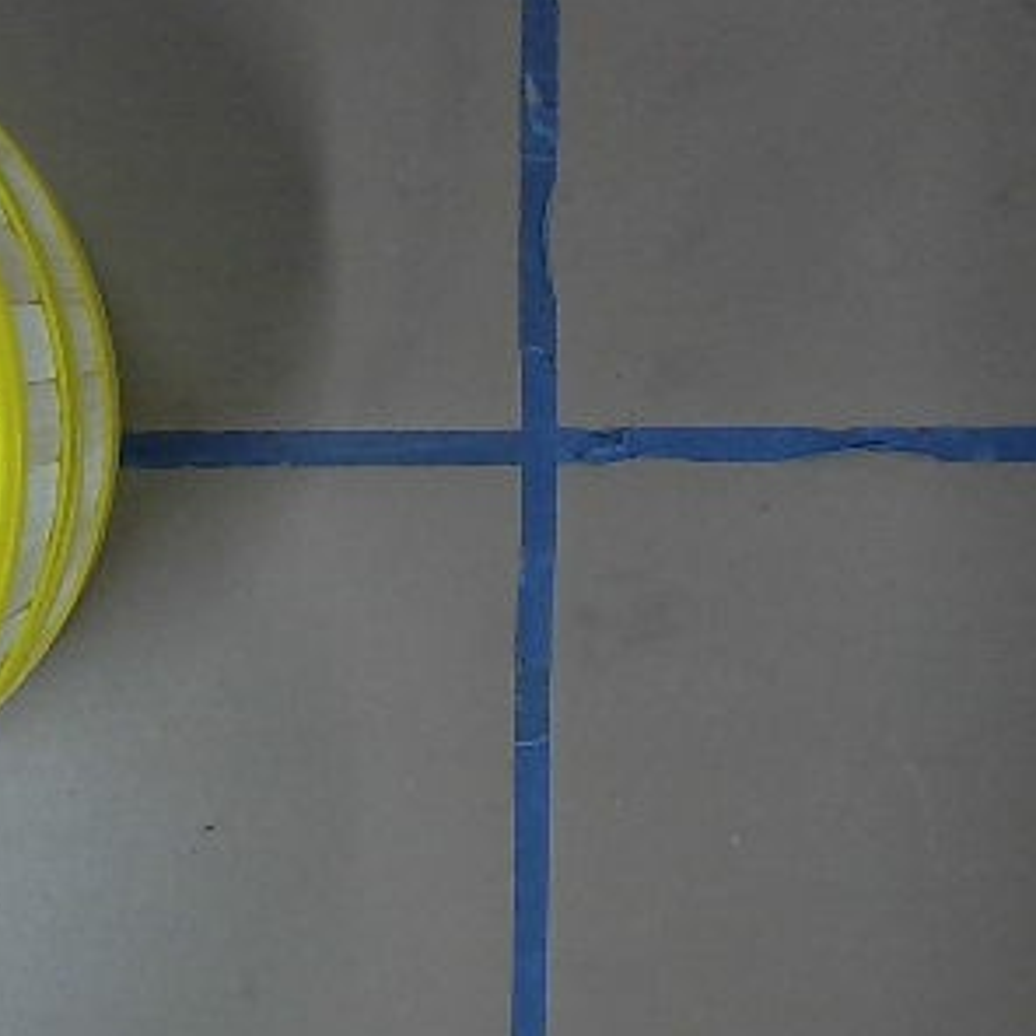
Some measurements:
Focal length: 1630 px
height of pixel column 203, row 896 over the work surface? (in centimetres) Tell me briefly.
Its height is 0.0 centimeters.

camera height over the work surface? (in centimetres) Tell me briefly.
It's 44.6 centimeters up.

